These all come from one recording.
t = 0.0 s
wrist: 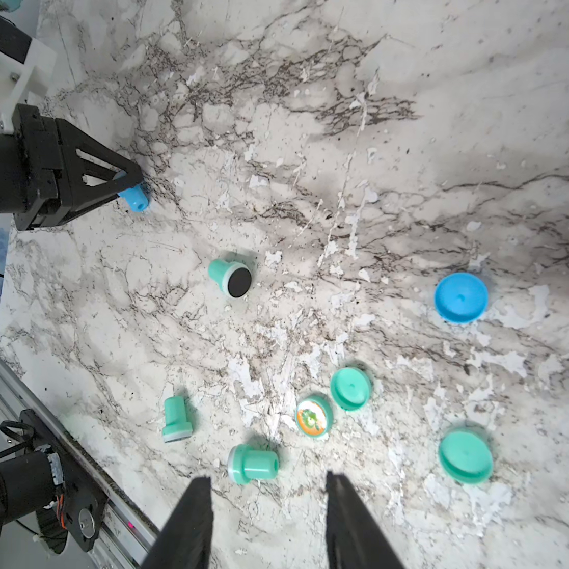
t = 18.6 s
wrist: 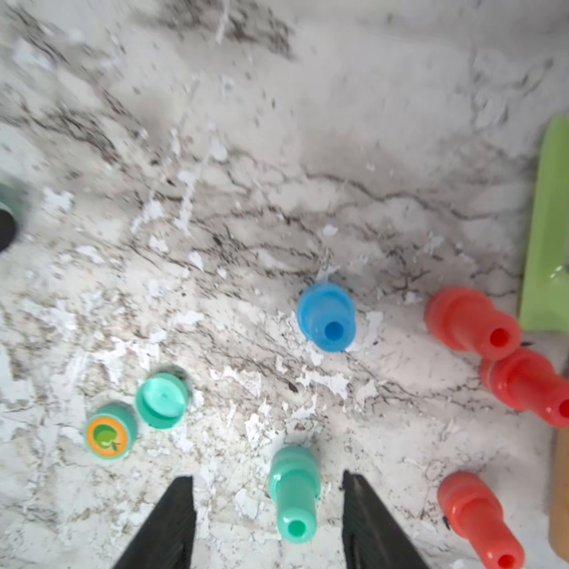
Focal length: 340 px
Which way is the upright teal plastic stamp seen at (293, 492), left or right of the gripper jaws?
Right
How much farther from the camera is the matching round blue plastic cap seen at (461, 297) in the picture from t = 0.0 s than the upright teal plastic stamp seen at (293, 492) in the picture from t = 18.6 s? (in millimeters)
36 mm
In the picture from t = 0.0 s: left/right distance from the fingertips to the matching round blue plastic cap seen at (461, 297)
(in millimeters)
Right: 113 mm
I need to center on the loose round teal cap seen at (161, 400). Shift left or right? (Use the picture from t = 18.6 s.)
Left
